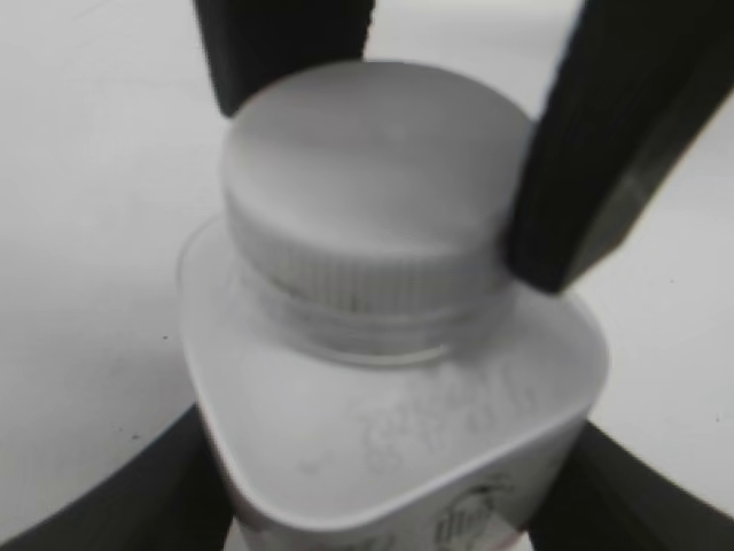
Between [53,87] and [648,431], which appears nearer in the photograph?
[648,431]

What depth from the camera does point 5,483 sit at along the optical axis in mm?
147

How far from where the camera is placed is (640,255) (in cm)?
19.2

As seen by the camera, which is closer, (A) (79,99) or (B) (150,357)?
(B) (150,357)

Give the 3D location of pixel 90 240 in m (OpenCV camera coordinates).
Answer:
(-0.095, -0.006, 0.195)

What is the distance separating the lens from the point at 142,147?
0.737 ft

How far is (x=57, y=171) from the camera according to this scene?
21.6 centimetres

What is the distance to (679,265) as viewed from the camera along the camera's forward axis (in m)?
0.19

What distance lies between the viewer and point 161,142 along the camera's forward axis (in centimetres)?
22.6

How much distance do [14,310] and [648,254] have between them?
0.21 metres

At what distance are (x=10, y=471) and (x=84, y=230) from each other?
0.269 ft

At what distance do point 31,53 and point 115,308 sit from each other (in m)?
0.17

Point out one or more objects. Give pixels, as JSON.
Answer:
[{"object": "white ribbed cap", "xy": [367, 172]}, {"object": "bottle", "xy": [390, 435]}]

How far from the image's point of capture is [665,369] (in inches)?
6.51

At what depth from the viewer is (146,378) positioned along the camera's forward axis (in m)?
0.16

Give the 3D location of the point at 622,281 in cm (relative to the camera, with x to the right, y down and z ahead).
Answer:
(8.3, 0.8, 18.5)

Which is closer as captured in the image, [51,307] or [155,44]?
[51,307]
